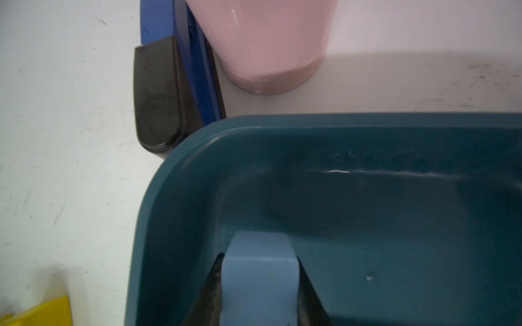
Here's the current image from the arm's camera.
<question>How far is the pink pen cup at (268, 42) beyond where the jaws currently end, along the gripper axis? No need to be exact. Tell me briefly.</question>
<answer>Roughly 49 millimeters.</answer>
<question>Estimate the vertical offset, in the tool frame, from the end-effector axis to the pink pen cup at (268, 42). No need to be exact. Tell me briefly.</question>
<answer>97 millimeters up in the tool frame.</answer>
